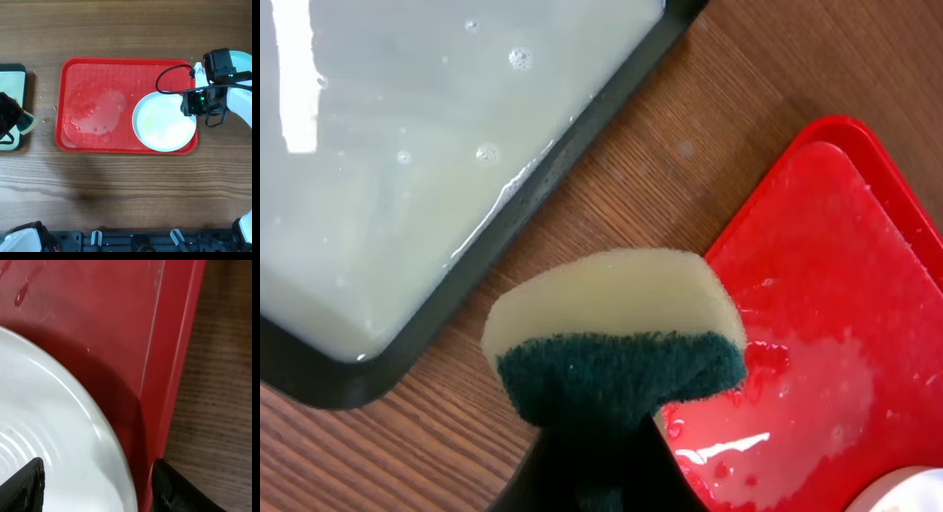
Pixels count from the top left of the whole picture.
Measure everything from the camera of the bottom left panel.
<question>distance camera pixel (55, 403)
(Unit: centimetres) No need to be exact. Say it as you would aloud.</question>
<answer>Eleven centimetres.</answer>
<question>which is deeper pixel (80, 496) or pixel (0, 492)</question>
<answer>Pixel (80, 496).</answer>
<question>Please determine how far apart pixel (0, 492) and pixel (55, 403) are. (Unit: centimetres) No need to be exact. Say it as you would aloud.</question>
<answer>Five centimetres.</answer>
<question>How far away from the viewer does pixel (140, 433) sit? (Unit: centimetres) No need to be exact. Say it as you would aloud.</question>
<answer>Twelve centimetres.</answer>
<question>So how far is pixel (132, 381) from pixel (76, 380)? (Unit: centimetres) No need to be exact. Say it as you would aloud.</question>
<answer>Three centimetres.</answer>
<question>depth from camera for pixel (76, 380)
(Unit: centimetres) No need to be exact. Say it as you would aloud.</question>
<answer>Eleven centimetres.</answer>
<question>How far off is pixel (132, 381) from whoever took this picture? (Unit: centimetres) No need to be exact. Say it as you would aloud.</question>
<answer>Eleven centimetres.</answer>
